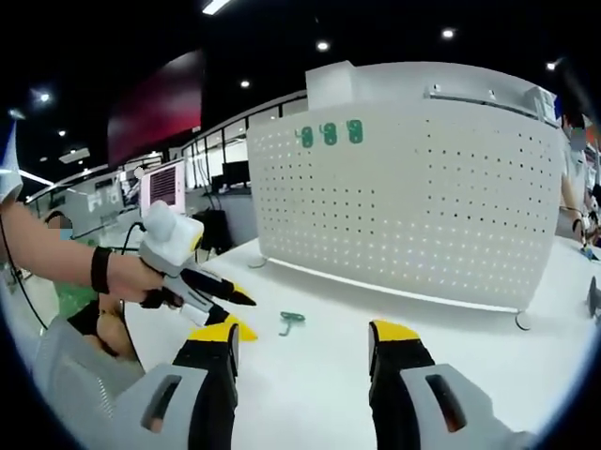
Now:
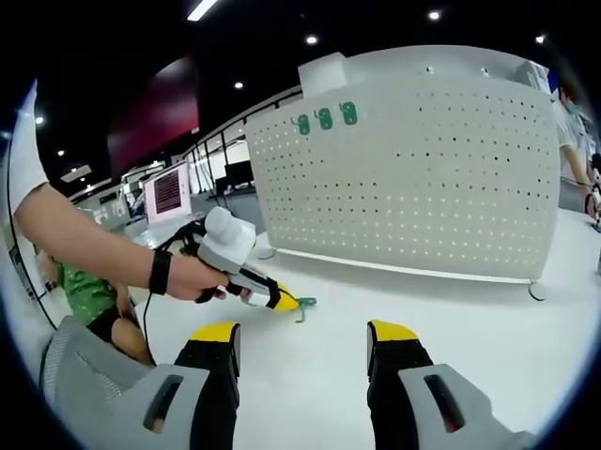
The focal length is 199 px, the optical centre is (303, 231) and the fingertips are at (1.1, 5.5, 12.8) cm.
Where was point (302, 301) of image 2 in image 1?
[290, 316]
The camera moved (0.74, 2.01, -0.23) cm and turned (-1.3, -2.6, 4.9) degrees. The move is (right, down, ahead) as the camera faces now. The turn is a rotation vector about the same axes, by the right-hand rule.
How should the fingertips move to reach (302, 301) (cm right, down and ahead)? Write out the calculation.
Same point in image 1: (290, 316)
Lens distortion: too large to triangulate
Estimated depth ≈ 32.8 cm
Right of the camera ≈ -0.2 cm
Down from the camera ≈ 12.0 cm
Offset = (right, down, depth) − fingertips = (-0.2, 12.0, 32.8) − (1.1, 5.5, 12.8) = (-1.3, 6.5, 20.0) cm
Between the fingers? no
